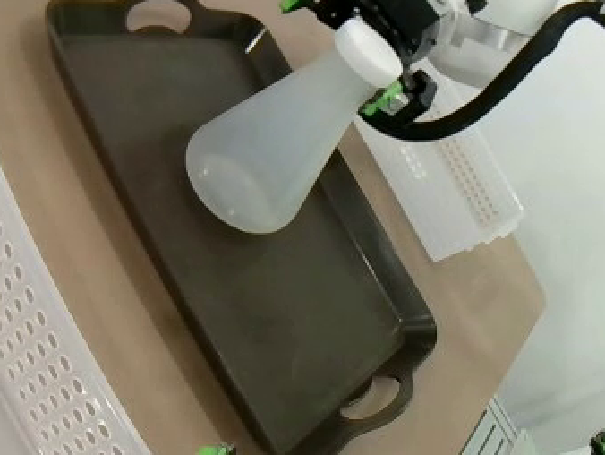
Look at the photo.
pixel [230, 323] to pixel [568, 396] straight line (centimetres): 156.8
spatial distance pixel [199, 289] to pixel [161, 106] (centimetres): 16.0
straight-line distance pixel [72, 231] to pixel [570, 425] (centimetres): 174.2
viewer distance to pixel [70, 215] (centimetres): 40.3
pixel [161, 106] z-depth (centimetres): 51.8
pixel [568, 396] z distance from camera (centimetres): 173.1
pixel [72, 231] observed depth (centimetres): 39.8
